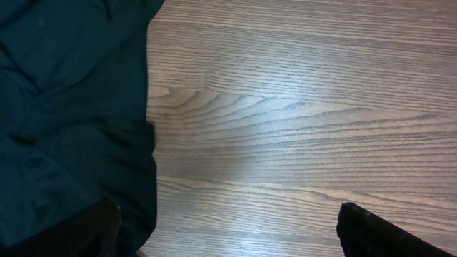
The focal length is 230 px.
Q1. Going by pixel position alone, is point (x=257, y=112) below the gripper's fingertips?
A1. no

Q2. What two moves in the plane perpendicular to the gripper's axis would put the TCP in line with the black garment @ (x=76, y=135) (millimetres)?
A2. 198mm left, then 67mm down

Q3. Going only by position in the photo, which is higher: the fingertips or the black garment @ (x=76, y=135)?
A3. the black garment @ (x=76, y=135)

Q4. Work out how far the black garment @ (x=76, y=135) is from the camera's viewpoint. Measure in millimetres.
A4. 298mm

